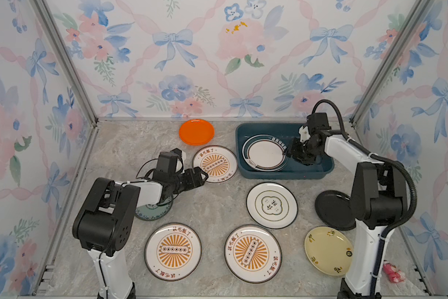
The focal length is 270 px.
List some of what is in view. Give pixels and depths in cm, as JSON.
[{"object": "orange plastic plate", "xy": [193, 132], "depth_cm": 118.3}, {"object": "pale yellow plate", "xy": [329, 251], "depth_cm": 86.2}, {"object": "small pink toy", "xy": [395, 276], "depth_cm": 79.3}, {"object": "white flower-outline plate", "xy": [270, 205], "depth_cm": 96.3}]
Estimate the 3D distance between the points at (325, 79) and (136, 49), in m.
0.746
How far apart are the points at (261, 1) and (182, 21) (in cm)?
26.8
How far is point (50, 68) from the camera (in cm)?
95.1
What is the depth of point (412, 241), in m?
0.928
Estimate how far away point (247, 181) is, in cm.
102.8
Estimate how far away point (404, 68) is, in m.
0.973
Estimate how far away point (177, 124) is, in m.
1.221
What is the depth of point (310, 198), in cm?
98.2
